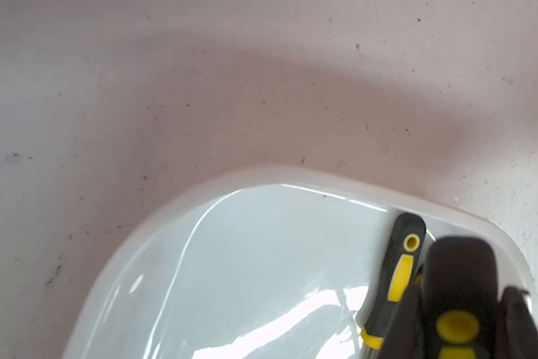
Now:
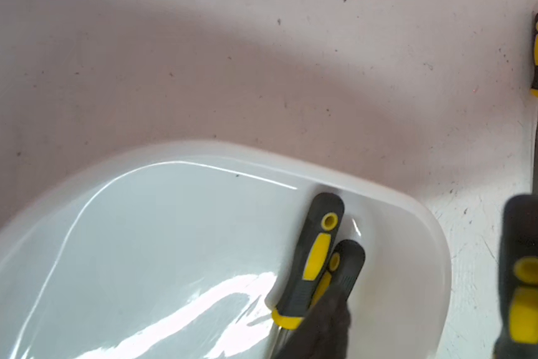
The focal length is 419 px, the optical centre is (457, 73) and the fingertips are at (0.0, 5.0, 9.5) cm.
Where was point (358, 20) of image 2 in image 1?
[433, 39]
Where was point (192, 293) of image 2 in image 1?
[288, 305]
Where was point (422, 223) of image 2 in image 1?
[501, 251]
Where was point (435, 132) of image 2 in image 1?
[518, 150]
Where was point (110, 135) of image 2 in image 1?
[215, 160]
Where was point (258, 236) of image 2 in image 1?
[345, 254]
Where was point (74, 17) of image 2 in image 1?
[182, 55]
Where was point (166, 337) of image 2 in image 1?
[265, 345]
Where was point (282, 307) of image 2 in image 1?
[369, 327]
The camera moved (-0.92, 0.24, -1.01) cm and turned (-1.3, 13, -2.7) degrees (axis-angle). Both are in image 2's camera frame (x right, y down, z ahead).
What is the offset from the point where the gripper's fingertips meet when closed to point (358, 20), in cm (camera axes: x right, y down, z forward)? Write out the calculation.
Match in image 1: (433, 39)
Lens distortion: small
With the camera's turn undone = (433, 39) rotated by (1.3, -13, 2.7) degrees = (336, 24)
Disparity in x = 336 − 358 = -22 px
Pixels from centre = 336 − 457 = -121 px
Depth = (focal length × move right − pixels from centre × move ahead) ÷ disparity = (419 × (-0.92) − (-121) × (-1.01)) ÷ (-22) = (-385.48 − 122.21) ÷ (-22) = -507.69 ÷ (-22) = 23.1 cm
Right of the camera ≈ -5.4 cm
Down from the camera ≈ -2.7 cm
Offset = (right, down, depth) − fingertips = (-5.4, -2.7, 23.1) − (0.0, 5.0, 9.5) = (-5.4, -7.7, 13.6) cm
Between the fingers? no
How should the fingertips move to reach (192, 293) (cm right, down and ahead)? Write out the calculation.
Match in image 1: (288, 305)
Lens distortion: small
With the camera's turn undone = (288, 305) rotated by (1.3, -13, 2.7) degrees = (155, 311)
Disparity in x = 155 − 192 = -37 px
Pixels from centre = 155 − 457 = -302 px
Depth = (focal length × move right − pixels from centre × move ahead) ÷ disparity = (419 × (-0.92) − (-302) × (-1.01)) ÷ (-37) = (-385.48 − 305.02) ÷ (-37) = -690.5 ÷ (-37) = 18.7 cm
Right of the camera ≈ -11.9 cm
Down from the camera ≈ 9.2 cm
Offset = (right, down, depth) − fingertips = (-11.9, 9.2, 18.7) − (0.0, 5.0, 9.5) = (-11.9, 4.2, 9.2) cm
Between the fingers? no
